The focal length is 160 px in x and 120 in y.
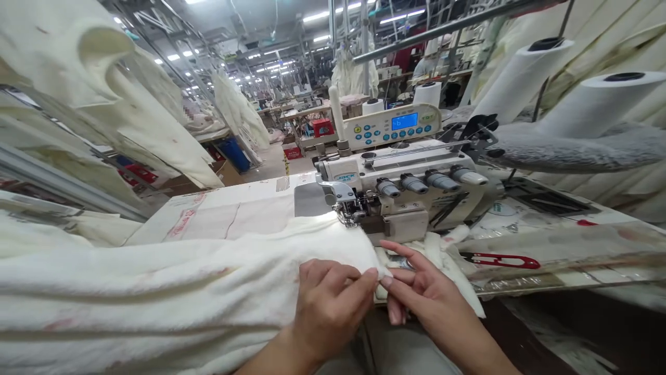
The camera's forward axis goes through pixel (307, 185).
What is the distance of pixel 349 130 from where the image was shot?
0.863ft

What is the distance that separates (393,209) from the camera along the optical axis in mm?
265

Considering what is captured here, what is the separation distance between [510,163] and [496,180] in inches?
1.94

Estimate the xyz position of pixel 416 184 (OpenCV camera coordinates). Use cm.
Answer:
(14.0, -0.1, 21.0)

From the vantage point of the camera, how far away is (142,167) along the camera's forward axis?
4416mm

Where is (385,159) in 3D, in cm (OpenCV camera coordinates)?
(11.4, -5.0, 24.1)

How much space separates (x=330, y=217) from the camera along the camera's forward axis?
284 mm

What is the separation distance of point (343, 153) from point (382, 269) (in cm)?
20.4

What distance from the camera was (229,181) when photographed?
1.76 metres

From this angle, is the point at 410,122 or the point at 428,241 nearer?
the point at 410,122

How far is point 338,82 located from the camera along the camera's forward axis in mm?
2262

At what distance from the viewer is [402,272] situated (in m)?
0.19

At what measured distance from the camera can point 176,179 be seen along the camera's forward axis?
1.77 m

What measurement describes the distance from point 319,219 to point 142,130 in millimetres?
708

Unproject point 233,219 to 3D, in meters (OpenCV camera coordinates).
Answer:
(-0.238, 0.147, 0.518)

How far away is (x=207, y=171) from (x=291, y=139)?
2045 mm

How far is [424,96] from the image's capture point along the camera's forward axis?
0.40 metres

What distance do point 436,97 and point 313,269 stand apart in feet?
1.88

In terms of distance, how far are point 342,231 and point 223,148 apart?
2.51 metres
